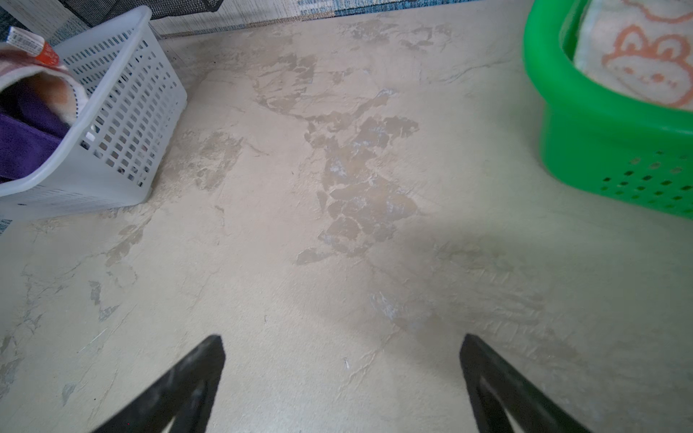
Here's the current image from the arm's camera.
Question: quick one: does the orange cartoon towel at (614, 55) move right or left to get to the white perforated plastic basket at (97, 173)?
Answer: left

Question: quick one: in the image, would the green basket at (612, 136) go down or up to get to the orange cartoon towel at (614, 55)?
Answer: up

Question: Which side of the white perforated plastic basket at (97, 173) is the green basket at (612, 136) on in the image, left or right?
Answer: right

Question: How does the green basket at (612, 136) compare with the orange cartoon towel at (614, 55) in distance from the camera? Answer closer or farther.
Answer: closer

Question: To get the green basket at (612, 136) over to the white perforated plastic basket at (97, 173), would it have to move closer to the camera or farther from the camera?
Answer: farther

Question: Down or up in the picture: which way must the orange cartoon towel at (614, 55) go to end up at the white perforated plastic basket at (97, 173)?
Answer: down

